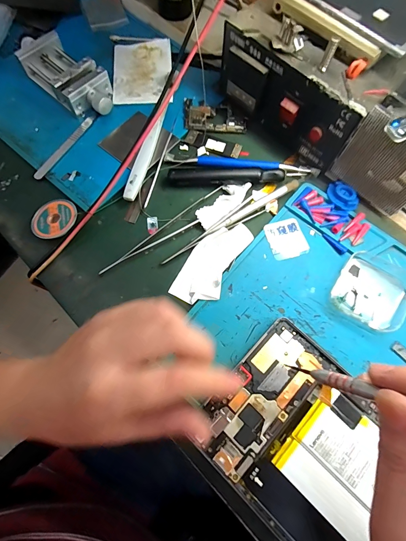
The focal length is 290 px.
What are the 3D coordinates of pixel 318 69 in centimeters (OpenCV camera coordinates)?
(10.3, -17.9, 26.1)

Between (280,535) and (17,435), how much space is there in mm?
198

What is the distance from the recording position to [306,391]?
0.805ft

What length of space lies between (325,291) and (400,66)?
0.696 ft

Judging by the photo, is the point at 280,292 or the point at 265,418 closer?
the point at 265,418

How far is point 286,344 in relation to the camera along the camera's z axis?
0.846 ft

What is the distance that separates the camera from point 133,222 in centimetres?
30.4

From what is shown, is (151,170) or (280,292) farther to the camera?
(151,170)

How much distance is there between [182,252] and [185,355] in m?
0.14

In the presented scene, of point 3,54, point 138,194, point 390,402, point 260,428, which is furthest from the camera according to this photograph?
point 3,54

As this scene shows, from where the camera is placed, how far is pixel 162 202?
31.2 cm

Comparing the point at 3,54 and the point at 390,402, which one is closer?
the point at 390,402

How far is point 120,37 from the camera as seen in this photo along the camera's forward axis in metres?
0.39

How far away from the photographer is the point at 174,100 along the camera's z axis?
353 millimetres

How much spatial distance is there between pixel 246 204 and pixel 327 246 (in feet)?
0.30

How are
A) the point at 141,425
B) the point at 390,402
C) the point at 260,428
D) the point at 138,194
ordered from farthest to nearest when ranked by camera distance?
the point at 138,194
the point at 260,428
the point at 141,425
the point at 390,402

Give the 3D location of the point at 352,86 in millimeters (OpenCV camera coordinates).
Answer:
(130, -161, 257)

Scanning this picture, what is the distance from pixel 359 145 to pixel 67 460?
525 mm

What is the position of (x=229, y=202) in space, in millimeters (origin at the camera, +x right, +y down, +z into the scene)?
(26, -69, 298)

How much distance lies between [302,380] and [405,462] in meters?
0.12

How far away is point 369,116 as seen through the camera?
252mm

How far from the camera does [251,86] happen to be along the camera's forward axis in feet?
1.00

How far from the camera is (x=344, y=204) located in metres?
0.31
